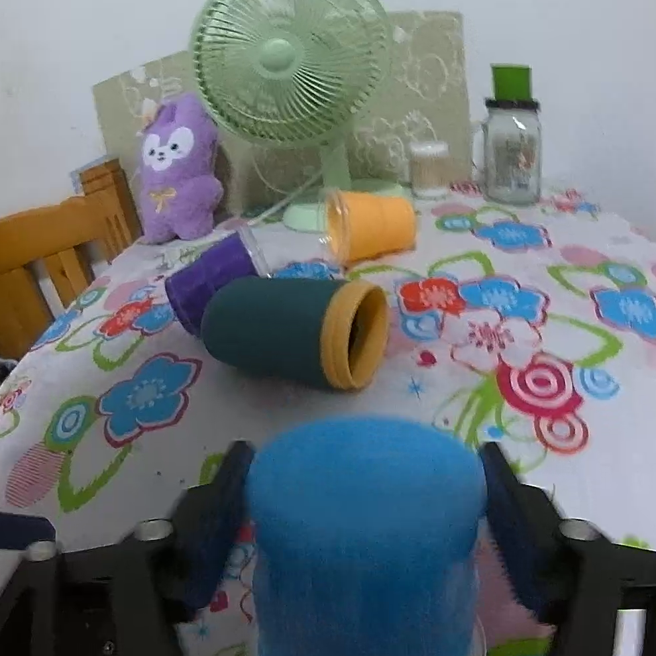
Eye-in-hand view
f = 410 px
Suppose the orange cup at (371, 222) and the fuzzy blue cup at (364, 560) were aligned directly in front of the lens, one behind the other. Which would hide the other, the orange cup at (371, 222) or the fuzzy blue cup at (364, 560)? The fuzzy blue cup.
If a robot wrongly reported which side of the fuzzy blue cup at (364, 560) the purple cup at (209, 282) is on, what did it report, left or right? Right.
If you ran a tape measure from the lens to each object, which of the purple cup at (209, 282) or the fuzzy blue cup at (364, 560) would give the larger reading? The purple cup.
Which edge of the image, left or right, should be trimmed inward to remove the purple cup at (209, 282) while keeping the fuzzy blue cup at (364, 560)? Left.
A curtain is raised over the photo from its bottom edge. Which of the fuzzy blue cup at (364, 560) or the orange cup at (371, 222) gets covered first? The fuzzy blue cup.
